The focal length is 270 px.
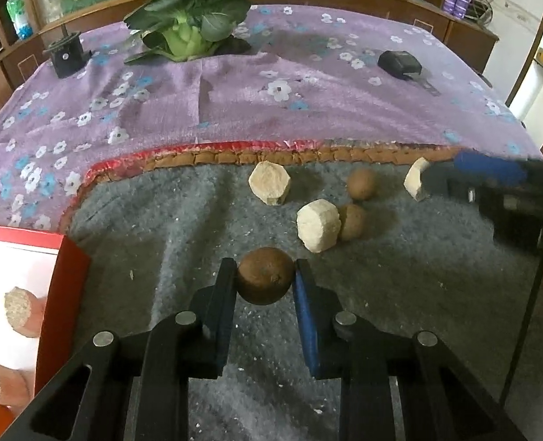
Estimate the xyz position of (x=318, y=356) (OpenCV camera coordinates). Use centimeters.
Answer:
(1.3, 3.9, 7.1)

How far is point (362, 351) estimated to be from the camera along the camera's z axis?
6.7 cm

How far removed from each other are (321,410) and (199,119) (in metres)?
0.234

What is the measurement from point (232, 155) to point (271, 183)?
42 millimetres

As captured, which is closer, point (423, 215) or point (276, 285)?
point (276, 285)

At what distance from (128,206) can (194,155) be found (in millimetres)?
59

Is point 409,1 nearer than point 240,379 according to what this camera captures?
No

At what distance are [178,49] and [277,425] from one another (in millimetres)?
363

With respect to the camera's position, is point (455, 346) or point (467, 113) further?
point (467, 113)

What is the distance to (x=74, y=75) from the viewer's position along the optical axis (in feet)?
0.971

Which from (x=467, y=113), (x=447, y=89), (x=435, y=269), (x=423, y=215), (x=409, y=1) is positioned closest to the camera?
(x=435, y=269)

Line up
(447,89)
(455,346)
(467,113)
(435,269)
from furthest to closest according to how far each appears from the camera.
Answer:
(447,89) > (467,113) > (435,269) > (455,346)

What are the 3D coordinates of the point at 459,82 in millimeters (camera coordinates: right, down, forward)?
(297, -208, 310)

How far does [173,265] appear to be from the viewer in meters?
0.146

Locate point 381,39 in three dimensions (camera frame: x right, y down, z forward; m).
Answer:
(0.196, -0.312, 0.373)

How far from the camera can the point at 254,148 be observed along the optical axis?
0.638 feet

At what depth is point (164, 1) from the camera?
0.208 meters

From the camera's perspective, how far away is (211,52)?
0.286 meters

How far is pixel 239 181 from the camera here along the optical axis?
18.0 centimetres

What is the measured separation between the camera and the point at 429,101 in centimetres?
26.7

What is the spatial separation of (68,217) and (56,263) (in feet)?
0.208

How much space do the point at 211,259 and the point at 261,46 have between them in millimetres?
310

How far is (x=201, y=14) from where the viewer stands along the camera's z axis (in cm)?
23.6
